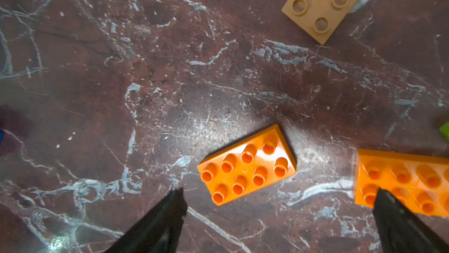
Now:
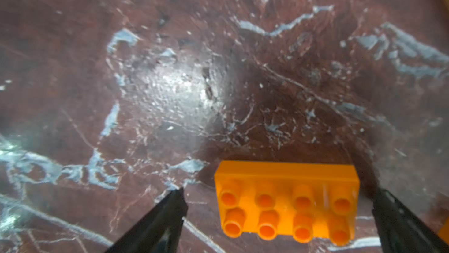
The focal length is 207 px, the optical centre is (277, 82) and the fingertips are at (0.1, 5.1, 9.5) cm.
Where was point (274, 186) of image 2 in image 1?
[231, 157]
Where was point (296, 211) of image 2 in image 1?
[252, 169]
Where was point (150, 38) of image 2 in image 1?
[146, 84]
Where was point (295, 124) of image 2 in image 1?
[237, 114]
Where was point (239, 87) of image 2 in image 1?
[199, 99]
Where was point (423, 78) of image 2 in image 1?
[298, 64]
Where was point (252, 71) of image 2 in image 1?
[204, 88]
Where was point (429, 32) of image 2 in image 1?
[291, 37]
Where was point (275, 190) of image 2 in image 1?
[232, 159]
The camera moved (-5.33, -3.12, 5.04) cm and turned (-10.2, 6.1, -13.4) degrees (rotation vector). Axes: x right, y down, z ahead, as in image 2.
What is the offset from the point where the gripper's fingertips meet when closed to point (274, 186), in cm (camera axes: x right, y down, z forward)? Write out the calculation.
Same point in image 1: (231, 157)
Lens distortion: small
Corrected for the turn = (231, 157) rotated by (10.2, -6.1, 13.4) degrees = (198, 105)
Shift in y = 105 − 186 = -81 px
Pixels from centre = 105 − 82 = 23 px
Depth = (focal length × move down − pixels from centre × move ahead) ÷ shift = (207 × (-3.12) − 23 × 5.04) ÷ (-81) = (-645.84 − 115.92) ÷ (-81) = -761.76 ÷ (-81) = 9.4 cm
Right of the camera ≈ -0.1 cm
Down from the camera ≈ 4.4 cm
From the fingertips = (right, down, depth) − fingertips = (-0.1, 4.4, 9.4) − (0.1, 5.1, 9.5) = (-0.2, -0.7, -0.1) cm
Would closing now pinch that exact spot? yes
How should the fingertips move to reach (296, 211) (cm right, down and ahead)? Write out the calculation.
Same point in image 1: (252, 169)
Lens distortion: small
Corrected for the turn = (252, 169) rotated by (10.2, -6.1, 13.4) degrees = (217, 120)
Shift in y = 120 − 211 = -91 px
Pixels from centre = 120 − 82 = 38 px
Depth = (focal length × move down − pixels from centre × move ahead) ÷ shift = (207 × (-3.12) − 38 × 5.04) ÷ (-91) = (-645.84 − 191.52) ÷ (-91) = -837.36 ÷ (-91) = 9.2 cm
Right of the camera ≈ 0.8 cm
Down from the camera ≈ 5.4 cm
From the fingertips = (right, down, depth) − fingertips = (0.8, 5.4, 9.2) − (0.1, 5.1, 9.5) = (0.7, 0.3, -0.3) cm
Would closing now pinch that exact spot? yes
